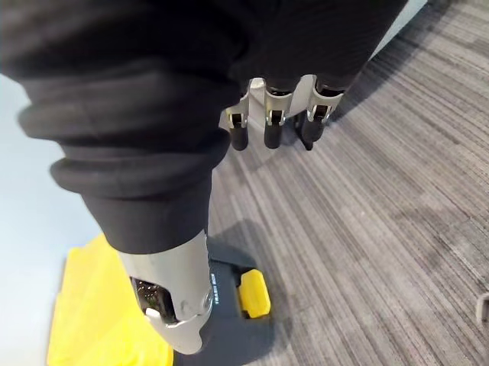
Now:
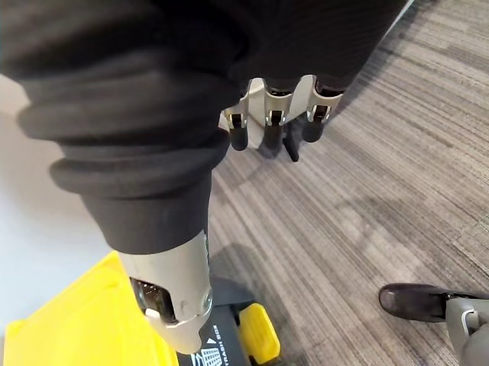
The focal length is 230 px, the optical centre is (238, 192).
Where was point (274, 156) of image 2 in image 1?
[291, 144]
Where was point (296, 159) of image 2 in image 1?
[309, 148]
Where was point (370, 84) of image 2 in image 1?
[390, 77]
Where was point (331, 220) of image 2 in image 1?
[331, 206]
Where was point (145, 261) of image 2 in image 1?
on the gripper
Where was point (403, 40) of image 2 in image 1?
[431, 33]
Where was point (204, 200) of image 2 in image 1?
on the gripper
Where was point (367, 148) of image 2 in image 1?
[376, 141]
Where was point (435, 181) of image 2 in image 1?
[435, 177]
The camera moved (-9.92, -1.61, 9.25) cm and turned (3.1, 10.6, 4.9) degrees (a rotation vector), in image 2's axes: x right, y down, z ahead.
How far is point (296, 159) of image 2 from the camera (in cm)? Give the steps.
Same point in image 1: (309, 148)
Lens distortion: small
Without the rotation = (309, 148) rotated by (-3.1, -10.6, -4.9) degrees = (261, 158)
Disparity in x = 261 − 296 = -35 px
Pixels from centre = 261 − 238 = 23 px
Depth = (focal length × move right − pixels from centre × move ahead) / disparity = (230 × (-9.92) − 23 × 9.25) / (-35) = (-2281.6 − 212.75) / (-35) = -2494.35 / (-35) = 71.3 cm
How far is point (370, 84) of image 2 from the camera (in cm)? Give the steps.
Same point in image 1: (390, 77)
Lens distortion: small
Without the rotation = (390, 77) rotated by (-3.1, -10.6, -4.9) degrees = (324, 92)
Disparity in x = 324 − 370 = -46 px
Pixels from centre = 324 − 238 = 86 px
Depth = (focal length × move right − pixels from centre × move ahead) / disparity = (230 × (-9.92) − 86 × 9.25) / (-46) = (-2281.6 − 795.5) / (-46) = -3077.1 / (-46) = 66.9 cm
